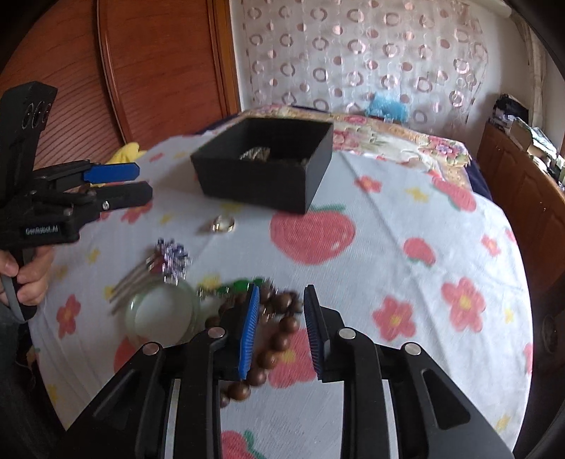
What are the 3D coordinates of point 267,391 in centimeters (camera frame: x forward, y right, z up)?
(11.1, -0.9, -9.5)

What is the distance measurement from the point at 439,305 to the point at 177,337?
204 millimetres

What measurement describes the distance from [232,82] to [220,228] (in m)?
2.276

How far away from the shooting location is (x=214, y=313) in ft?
0.492

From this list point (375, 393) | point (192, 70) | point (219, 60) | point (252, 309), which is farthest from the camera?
point (219, 60)

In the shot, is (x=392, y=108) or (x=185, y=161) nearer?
(x=185, y=161)

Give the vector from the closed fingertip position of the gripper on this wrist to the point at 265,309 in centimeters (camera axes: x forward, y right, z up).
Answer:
(1.4, -1.2, -1.2)

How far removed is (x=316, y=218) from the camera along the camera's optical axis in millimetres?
209

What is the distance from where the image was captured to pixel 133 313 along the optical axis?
148mm

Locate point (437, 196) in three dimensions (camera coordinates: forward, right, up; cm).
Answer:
(22.4, 20.1, 5.4)

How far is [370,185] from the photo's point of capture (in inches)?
9.50

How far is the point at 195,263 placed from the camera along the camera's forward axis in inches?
7.16

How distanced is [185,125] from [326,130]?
3.425ft

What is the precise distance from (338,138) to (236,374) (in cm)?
111.6

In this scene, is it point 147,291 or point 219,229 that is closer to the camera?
point 147,291

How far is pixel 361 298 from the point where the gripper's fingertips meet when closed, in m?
0.062

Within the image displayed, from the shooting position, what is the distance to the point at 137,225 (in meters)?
0.224

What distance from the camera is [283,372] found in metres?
0.119

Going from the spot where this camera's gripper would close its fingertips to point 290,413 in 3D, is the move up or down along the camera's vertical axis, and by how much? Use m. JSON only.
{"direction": "down", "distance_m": 0.070}

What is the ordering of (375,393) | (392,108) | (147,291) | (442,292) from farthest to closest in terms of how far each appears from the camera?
(392,108) → (147,291) → (442,292) → (375,393)

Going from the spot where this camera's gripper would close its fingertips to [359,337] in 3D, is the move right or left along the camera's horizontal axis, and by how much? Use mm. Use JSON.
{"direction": "right", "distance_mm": 28}

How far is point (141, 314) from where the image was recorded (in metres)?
0.148

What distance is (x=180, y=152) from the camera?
0.356 meters

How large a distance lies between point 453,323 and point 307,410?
128 mm

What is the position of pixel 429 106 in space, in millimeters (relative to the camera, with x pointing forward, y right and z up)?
(1297, 1282, 1140)

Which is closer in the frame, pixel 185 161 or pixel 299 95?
pixel 185 161

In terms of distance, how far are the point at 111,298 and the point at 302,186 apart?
21.2 centimetres
